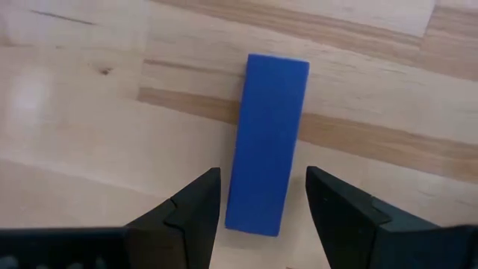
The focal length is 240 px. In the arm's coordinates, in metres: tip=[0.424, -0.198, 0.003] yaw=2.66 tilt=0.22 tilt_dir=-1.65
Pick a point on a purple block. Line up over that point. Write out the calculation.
Purple block: at (267, 144)
Spot straight below the gripper: (267, 176)
Gap right in the image ≈ -0.001 m
Gap up in the image ≈ 0.017 m
Image right, in the arm's axes = (cos(yaw), sin(yaw)) = (cos(2.66), sin(2.66)) = (-0.886, 0.463)
Image up, in the arm's axes = (-sin(yaw), cos(yaw)) = (-0.463, -0.886)
Move = gap right × image right + gap up × image up = -0.001 × (-0.886, 0.463) + 0.017 × (-0.463, -0.886) = (-0.007, -0.016) m
New position = tip + move = (0.424, -0.198) + (-0.007, -0.016) = (0.417, -0.214) m
Distance to move = √((-0.007)² + (-0.016)²) = 0.017 m
Lined up before the move (within 0.02 m)? 0.017 < 0.02, so yes
